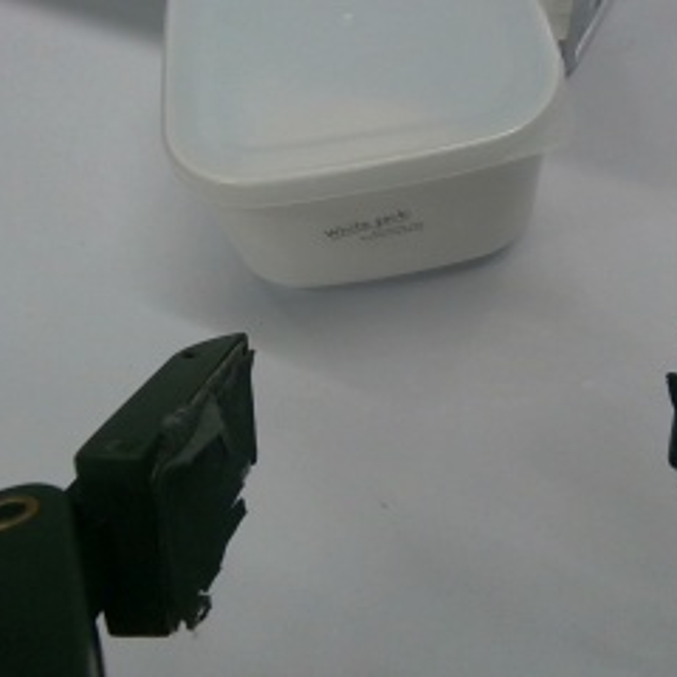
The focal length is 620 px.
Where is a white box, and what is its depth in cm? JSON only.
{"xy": [365, 128], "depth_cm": 16.1}
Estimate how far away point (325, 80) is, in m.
0.17
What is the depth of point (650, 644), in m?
0.16
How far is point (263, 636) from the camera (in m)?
0.17
